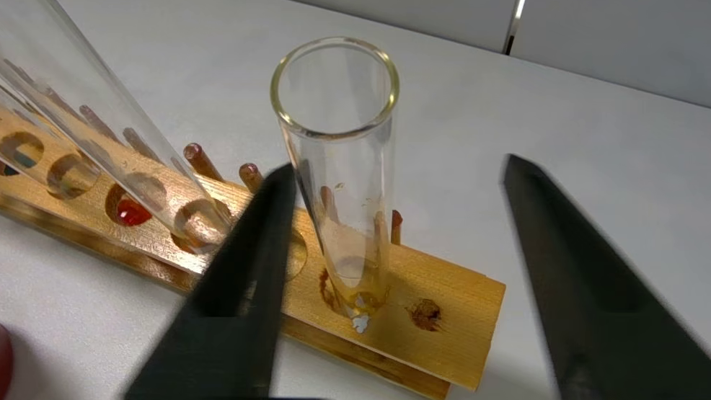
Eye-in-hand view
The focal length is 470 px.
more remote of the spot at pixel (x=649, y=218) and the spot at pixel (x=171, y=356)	spot at pixel (x=649, y=218)
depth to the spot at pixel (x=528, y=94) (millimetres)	292
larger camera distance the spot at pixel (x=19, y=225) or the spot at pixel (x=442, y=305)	spot at pixel (x=19, y=225)
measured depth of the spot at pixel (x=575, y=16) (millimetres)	263
